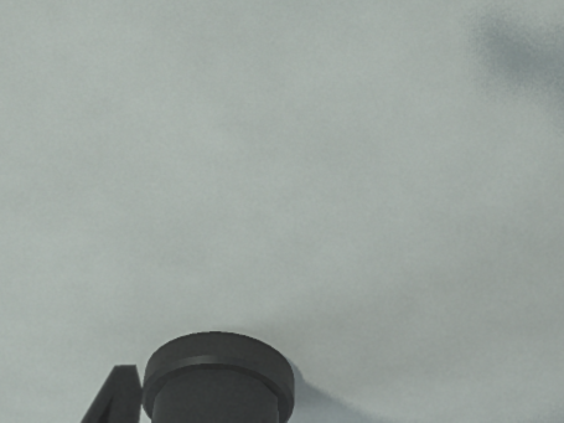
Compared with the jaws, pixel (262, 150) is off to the left.
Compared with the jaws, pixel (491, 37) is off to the right.
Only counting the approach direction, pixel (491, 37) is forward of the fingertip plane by 22.3 cm.
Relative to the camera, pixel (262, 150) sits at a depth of 37.4 cm.
